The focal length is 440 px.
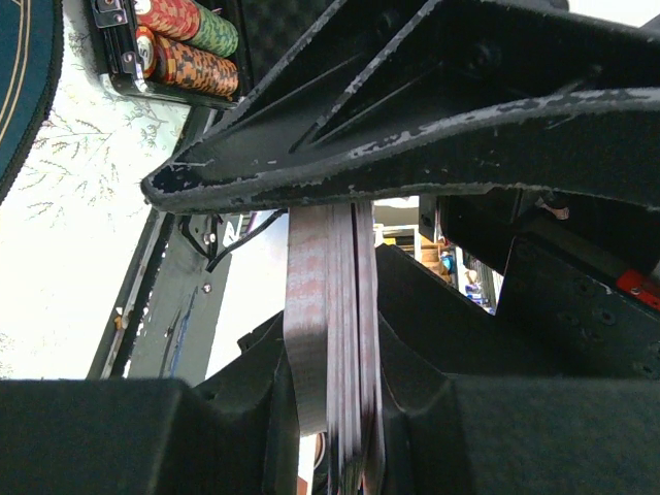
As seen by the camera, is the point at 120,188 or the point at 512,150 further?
the point at 120,188

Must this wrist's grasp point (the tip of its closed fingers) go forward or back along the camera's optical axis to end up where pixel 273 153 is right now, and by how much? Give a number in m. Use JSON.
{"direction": "back", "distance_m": 0.051}

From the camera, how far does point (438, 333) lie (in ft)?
0.488

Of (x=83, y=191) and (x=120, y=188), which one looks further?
(x=120, y=188)

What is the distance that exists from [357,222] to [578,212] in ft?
0.219

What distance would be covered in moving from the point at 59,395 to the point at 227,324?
51.3cm

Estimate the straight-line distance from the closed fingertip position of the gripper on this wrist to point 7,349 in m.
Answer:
0.228

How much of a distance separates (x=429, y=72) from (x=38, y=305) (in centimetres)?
28.8

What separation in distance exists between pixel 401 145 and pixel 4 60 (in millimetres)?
293

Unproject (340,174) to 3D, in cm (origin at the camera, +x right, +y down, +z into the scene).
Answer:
(0.2, -1.5, 8.9)

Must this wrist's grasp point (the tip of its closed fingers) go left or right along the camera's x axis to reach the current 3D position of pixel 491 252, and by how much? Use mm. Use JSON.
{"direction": "right", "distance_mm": 55}

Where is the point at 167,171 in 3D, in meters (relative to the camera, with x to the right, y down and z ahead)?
(-0.037, -0.017, 0.101)

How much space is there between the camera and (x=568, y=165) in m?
0.077

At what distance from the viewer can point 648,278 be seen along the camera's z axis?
4.46 inches

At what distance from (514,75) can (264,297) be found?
577 millimetres

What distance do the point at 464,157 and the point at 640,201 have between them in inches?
1.23

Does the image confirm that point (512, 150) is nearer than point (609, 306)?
Yes

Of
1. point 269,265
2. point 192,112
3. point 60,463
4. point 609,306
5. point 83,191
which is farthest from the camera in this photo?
point 269,265

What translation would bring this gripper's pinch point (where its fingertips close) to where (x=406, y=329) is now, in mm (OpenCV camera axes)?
(25, 8, 1)

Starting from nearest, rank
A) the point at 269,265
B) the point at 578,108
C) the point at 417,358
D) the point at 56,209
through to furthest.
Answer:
the point at 578,108, the point at 417,358, the point at 56,209, the point at 269,265

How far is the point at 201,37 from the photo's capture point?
0.436 metres

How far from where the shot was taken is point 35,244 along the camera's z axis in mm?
287

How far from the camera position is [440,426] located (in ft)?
0.103

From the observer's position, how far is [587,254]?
4.78 inches

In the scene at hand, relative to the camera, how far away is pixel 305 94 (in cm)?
11.1

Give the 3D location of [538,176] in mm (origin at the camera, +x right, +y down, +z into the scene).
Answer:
(39, -13, 81)

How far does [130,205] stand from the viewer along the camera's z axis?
0.381m
